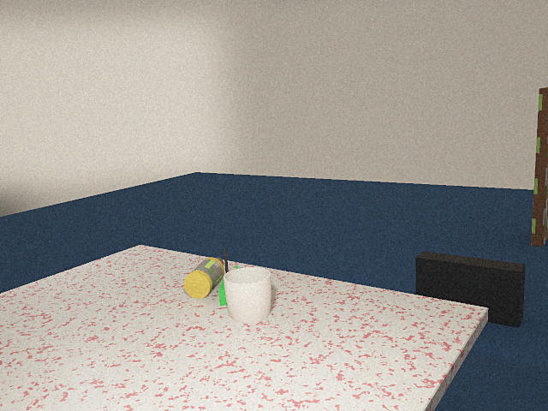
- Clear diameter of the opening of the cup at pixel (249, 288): 9.0 centimetres
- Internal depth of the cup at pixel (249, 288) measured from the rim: 8.2 centimetres
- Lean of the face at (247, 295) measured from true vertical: 2°
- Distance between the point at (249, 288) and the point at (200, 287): 19.5 centimetres
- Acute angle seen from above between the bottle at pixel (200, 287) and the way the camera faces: 13°
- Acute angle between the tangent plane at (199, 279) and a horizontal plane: 89°
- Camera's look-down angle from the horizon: 13°
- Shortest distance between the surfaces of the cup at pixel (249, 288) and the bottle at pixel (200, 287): 8.6 centimetres
